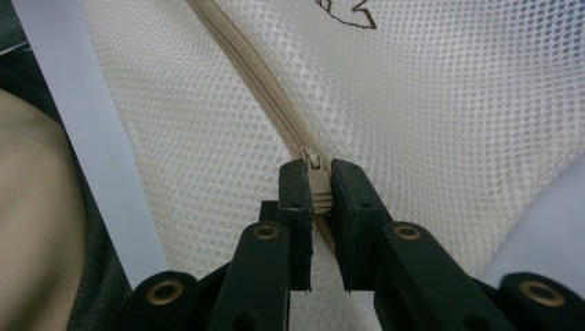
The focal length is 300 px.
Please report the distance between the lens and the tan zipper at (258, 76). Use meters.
0.121 m from the camera.
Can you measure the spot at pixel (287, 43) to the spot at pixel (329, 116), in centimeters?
Just about 3.5 cm.
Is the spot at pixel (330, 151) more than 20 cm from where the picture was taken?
No.
